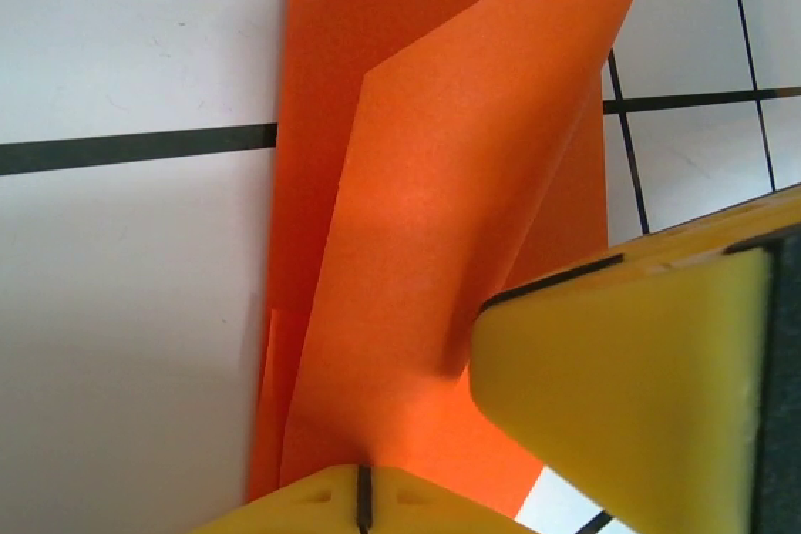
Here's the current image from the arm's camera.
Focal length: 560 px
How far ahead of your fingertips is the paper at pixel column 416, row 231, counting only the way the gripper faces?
0.4 in

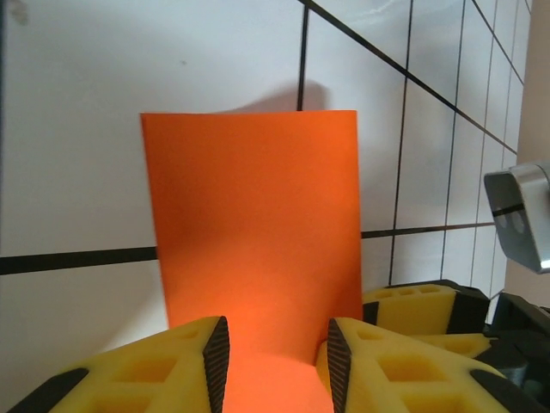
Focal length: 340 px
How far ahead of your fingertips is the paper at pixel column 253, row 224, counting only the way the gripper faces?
1.5 in

